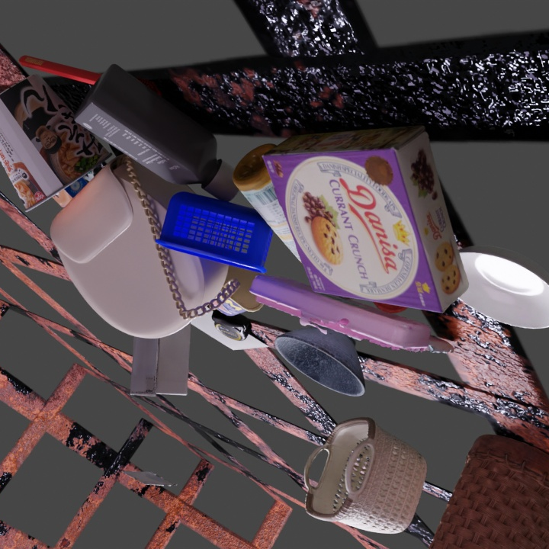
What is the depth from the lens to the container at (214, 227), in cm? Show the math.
Edge pixels: (165, 216), (270, 245)
Physical size across the view ≈ 11.3 cm
Size in pixels = √((270 - 165)² + (245 - 216)²) = 109 px
Focal length ≈ 700 px
Depth = focal length × physical size / size in pixels = 700 × 11.3 / 109 = 72.6 cm
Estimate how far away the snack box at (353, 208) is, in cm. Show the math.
Edge pixels: (264, 156), (466, 288)
Physical size across the view ≈ 20.1 cm
Size in pixels = √((466 - 264)² + (288 - 156)²) = 241 px
Depth = focal length × physical size / size in pixels = 700 × 20.1 / 241 = 58.4 cm
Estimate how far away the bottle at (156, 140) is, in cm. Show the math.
Edge pixels: (89, 90), (238, 192)
Physical size across the view ≈ 18.0 cm
Size in pixels = √((238 - 89)² + (192 - 90)²) = 181 px
Depth = focal length × physical size / size in pixels = 700 × 18.0 / 181 = 69.6 cm
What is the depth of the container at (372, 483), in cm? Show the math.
Edge pixels: (303, 474), (426, 474)
Physical size across the view ≈ 21.6 cm
Size in pixels = 426 - 303 = 123 px
Depth = focal length × physical size / size in pixels = 700 × 21.6 / 123 = 122.9 cm
